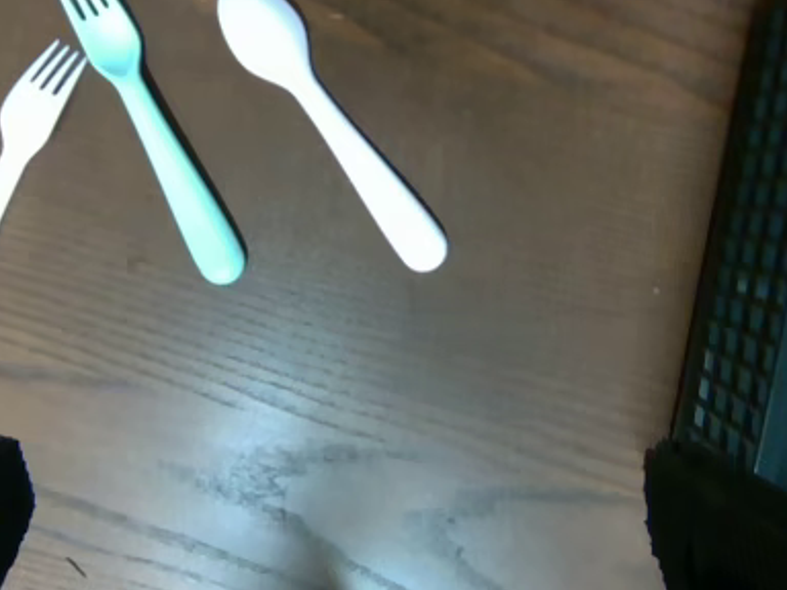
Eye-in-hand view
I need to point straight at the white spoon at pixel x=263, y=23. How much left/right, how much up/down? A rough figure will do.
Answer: Left: 3 centimetres; up: 3 centimetres
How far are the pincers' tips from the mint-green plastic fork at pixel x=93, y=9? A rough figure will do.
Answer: 27 centimetres
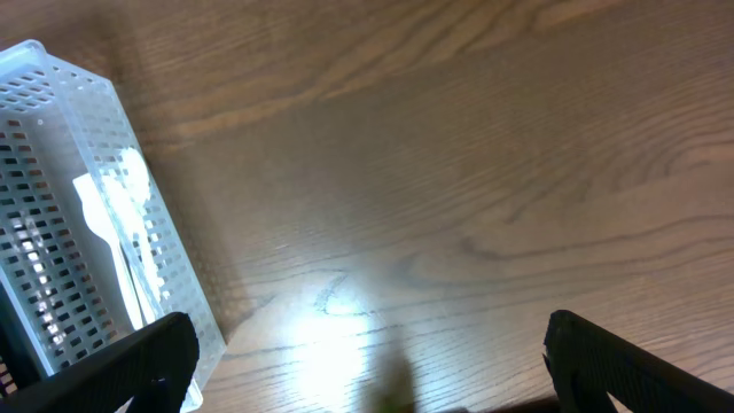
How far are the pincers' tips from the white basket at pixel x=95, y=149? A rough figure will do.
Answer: 33 centimetres
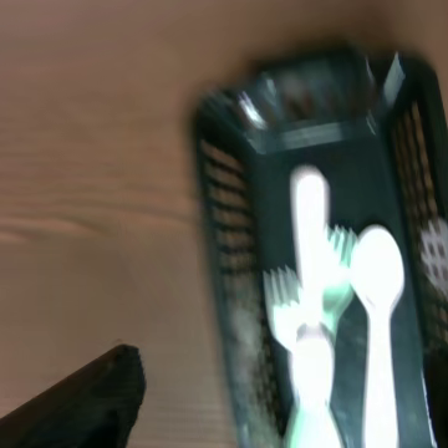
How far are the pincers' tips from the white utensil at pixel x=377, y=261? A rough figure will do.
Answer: 19 centimetres
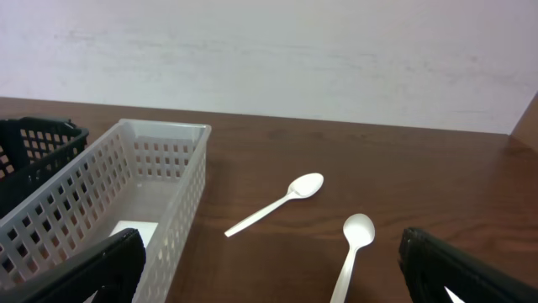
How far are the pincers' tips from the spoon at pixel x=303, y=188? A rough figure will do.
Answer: 30 centimetres
